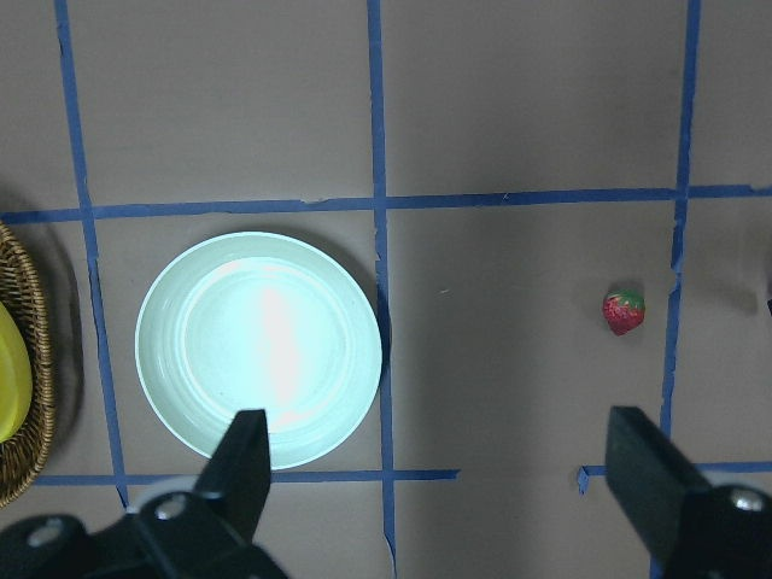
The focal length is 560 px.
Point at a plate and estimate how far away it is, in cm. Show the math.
Pixel: (253, 320)
Opposite edges: (136, 326), (380, 370)
Apparent size = sqrt((380 - 136)**2 + (370 - 326)**2) = 248 px
True size ~ 19.8 cm
Depth = focal length * true size / apparent size = 560 * 19.8 / 248 = 44.7 cm
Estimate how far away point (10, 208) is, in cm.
45.0
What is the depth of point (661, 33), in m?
0.417
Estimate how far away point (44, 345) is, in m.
0.435
